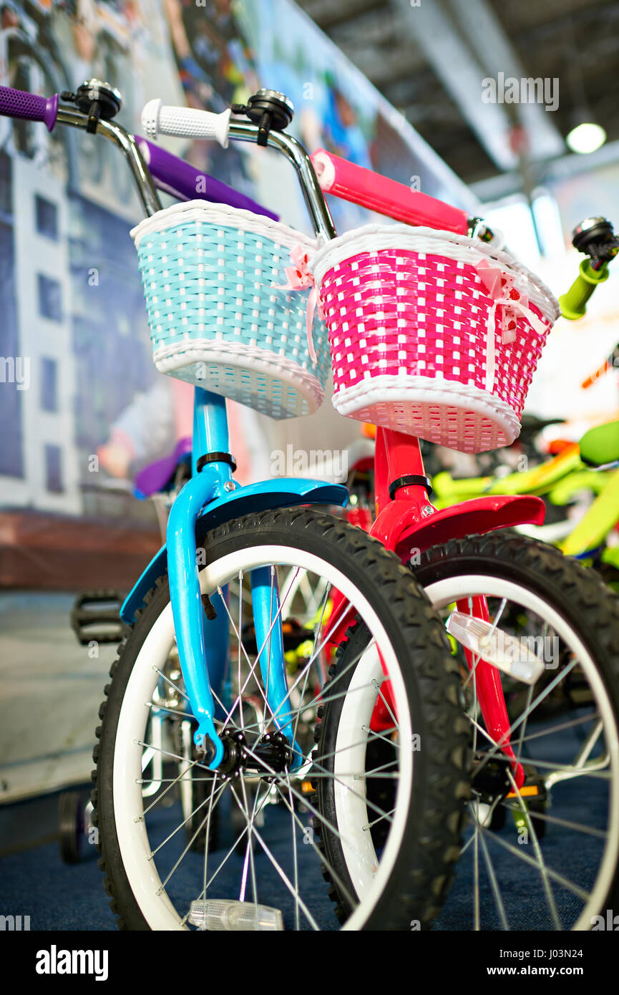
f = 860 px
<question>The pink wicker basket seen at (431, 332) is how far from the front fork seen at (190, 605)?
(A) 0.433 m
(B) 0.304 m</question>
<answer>B</answer>
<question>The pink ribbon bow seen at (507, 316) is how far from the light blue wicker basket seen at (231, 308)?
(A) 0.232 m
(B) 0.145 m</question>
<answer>A</answer>
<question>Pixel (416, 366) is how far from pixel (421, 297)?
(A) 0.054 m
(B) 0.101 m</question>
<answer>A</answer>
